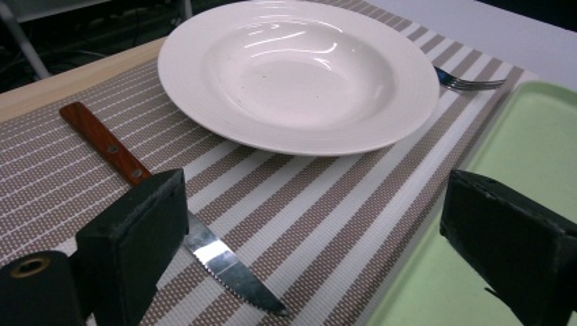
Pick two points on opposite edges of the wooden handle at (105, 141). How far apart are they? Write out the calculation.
Real size ≈ 1.3 cm
Opposite edges: (96, 150), (112, 135)
Size in pixels = √((112 − 96)² + (150 − 135)²) = 22 px
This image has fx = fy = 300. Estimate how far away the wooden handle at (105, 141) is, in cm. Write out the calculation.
Depth = focal length × real size ÷ size in pixels = 300 × 1.3 ÷ 22 = 17.7 cm
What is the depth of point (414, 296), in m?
0.148
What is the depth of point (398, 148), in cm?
21.9
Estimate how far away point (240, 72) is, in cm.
25.2
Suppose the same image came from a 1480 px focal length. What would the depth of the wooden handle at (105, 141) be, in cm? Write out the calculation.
Depth = focal length × real size ÷ size in pixels = 1480 × 1.3 ÷ 22 = 87.5 cm
